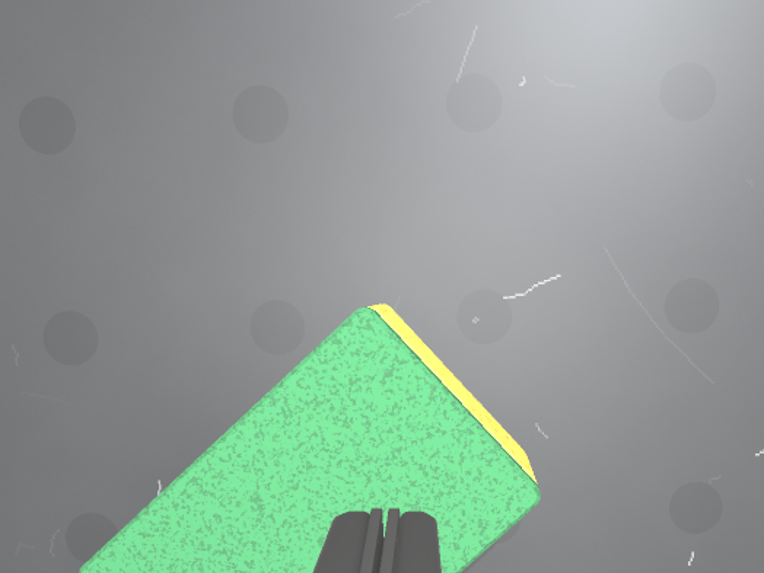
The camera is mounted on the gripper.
Q: Looking at this frame, should the TCP go left to align with the sponge? Answer in JSON.
A: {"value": true}
Q: I need to line up with the spot at (10, 365). How far sideways (inches)? Answer in JSON. Count right as positive.
A: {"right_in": -4.4}
Q: How far is the sponge from me, looking through this camera (inches)? Answer in JSON.
A: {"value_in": 5.8}
Q: How far are the gripper fingertips from the spot at (420, 422) (inches)? Answer in JSON.
A: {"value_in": 1.9}
Q: What's the approach distance from the fingertips to the spot at (10, 365) (inches)? Answer in JSON.
A: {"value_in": 3.4}
